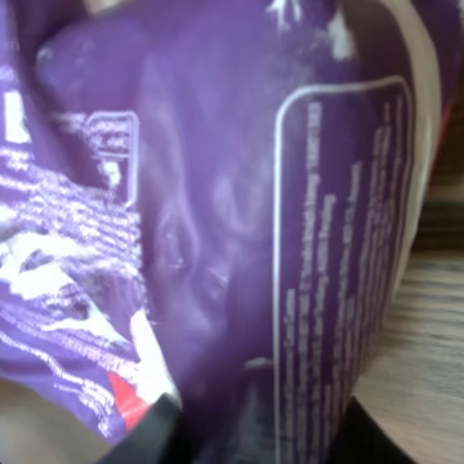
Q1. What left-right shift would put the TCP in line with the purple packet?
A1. Left 10 millimeters.

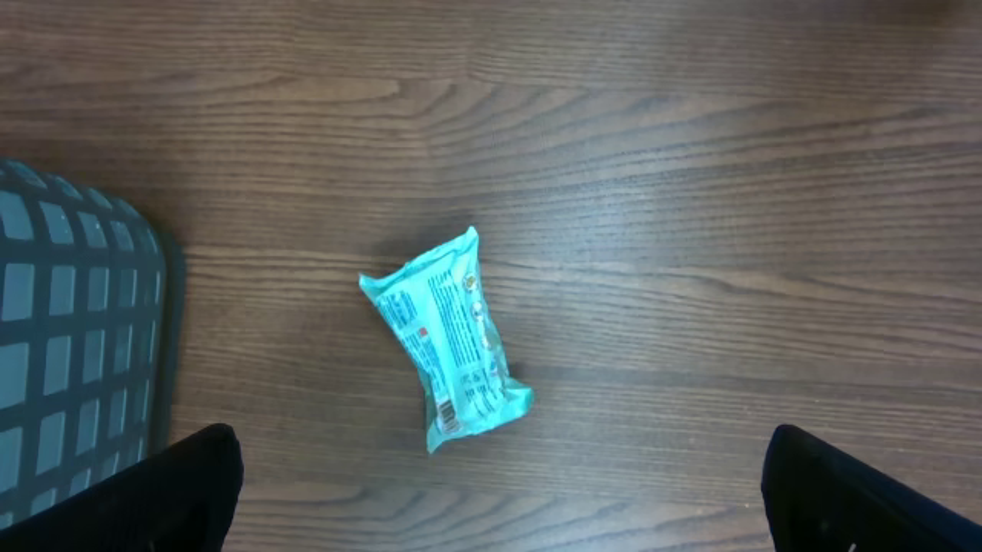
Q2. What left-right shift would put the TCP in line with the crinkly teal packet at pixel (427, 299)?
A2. Left 42 millimeters.

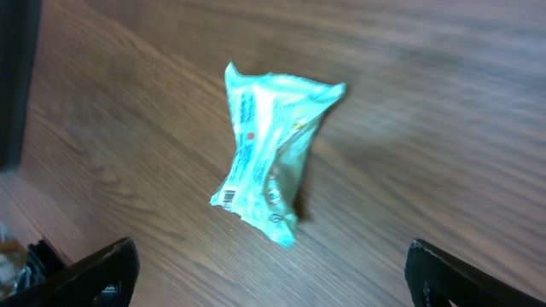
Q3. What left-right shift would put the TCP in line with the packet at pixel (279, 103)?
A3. Right 5 millimeters.

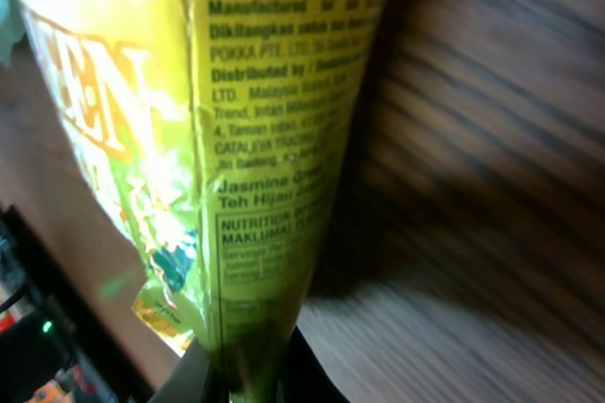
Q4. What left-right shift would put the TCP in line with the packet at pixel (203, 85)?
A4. Left 6 millimeters.

